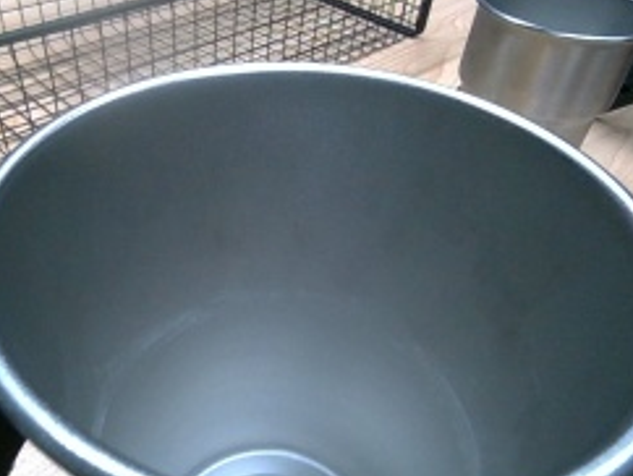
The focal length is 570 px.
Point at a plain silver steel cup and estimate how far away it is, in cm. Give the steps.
Location: (542, 40)
Edge pixels: (479, 9), (622, 80)
Size in pixels = sqrt((622 - 479)**2 + (80 - 9)**2) = 160 px
Actual size ~ 6.8 cm
Depth = focal length * actual size / size in pixels = 570 * 6.8 / 160 = 24.2 cm
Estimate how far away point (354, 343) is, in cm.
13.1
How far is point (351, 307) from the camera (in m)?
0.129
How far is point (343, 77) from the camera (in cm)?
10.4
